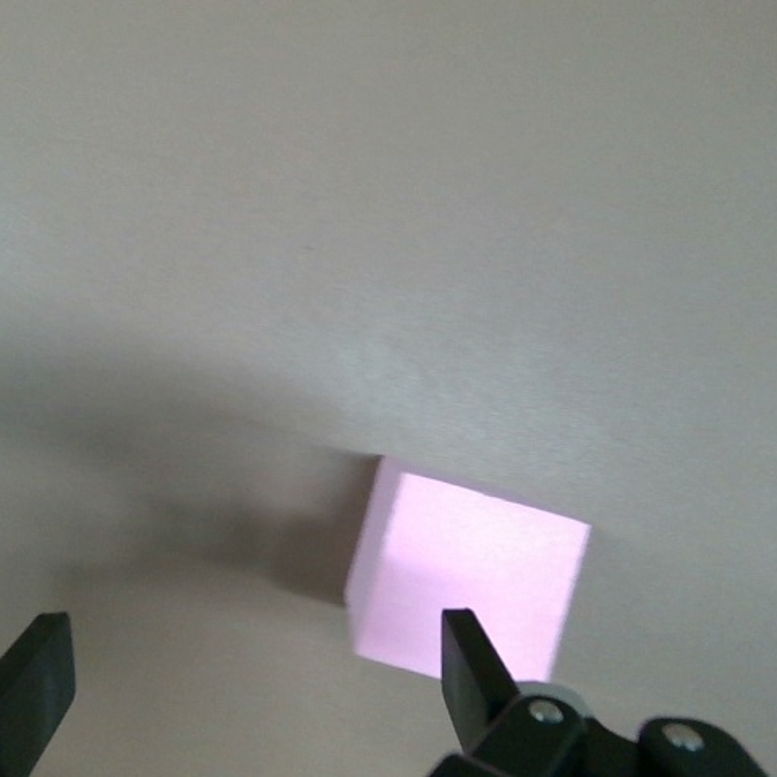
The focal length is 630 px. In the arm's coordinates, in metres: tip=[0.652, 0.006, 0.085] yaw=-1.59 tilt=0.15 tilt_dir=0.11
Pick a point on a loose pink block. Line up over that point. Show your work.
Loose pink block: pixel (467, 567)
Going straight down, the gripper lands at: (275, 545)
Offset right in the picture ≈ 0.063 m
Offset up in the picture ≈ 0.005 m, ignoring height (the point only appears below the landing spot because of the viewpoint)
Picture right, in the arm's axes = (cos(yaw), sin(yaw)) = (cos(-1.59), sin(-1.59)) = (-0.019, -1.000)
Picture up, in the arm's axes = (-sin(yaw), cos(yaw)) = (1.000, -0.019)
Move = offset right × picture right + offset up × picture up = 0.063 × (-0.019, -1.000) + 0.005 × (1.000, -0.019) = (0.004, -0.063) m
New position = tip + move = (0.652, 0.006) + (0.004, -0.063) = (0.656, -0.057) m
Length of the move = √(0.004² + (-0.063)²) = 0.063 m
Lined up before the move (within 0.02 m)? 0.063 ≥ 0.02, so no
